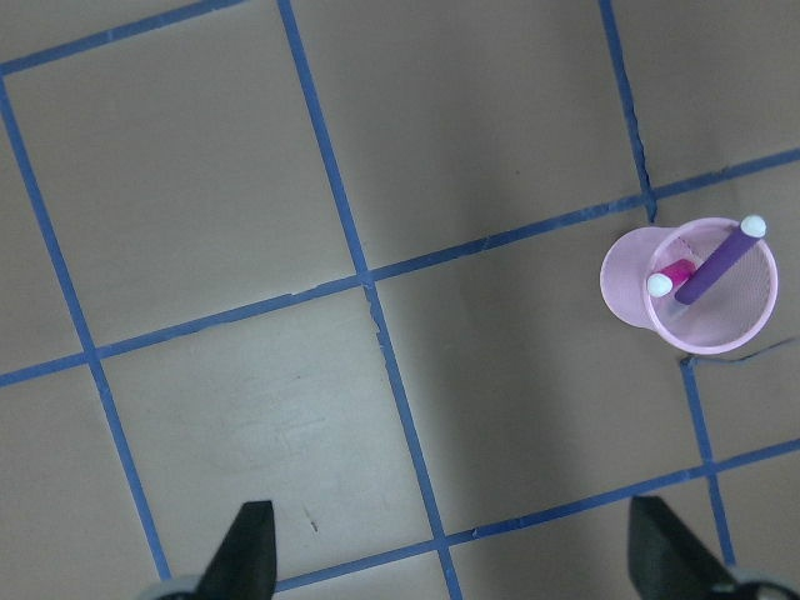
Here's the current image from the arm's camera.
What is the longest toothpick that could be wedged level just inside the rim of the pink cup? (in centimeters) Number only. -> 8.3
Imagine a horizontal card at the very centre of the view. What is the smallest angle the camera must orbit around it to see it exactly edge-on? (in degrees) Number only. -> 84
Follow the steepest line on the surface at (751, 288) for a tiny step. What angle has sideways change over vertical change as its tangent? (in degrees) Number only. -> 5
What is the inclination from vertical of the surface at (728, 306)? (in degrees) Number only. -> 3
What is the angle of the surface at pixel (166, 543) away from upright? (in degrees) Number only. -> 90
